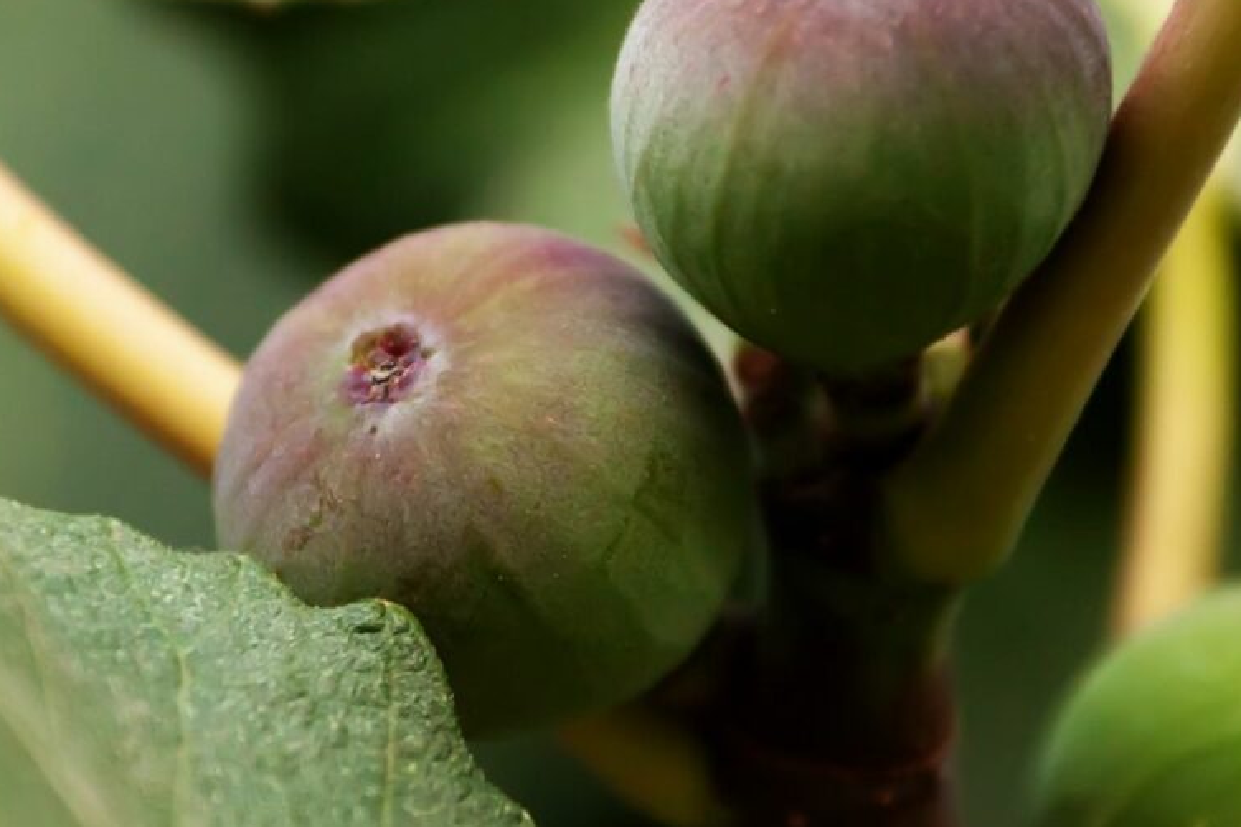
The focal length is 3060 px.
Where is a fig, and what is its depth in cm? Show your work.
Location: (497, 466)
Edges: (264, 344), (731, 583)
Apparent size = √((731 − 264)² + (583 − 344)²) = 525 px
Real size ≈ 4.0 cm
Depth = focal length × real size / apparent size = 3060 × 4.0 / 525 = 23.3 cm
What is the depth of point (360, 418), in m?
0.23
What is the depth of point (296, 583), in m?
0.24
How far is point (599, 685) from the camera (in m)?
0.24
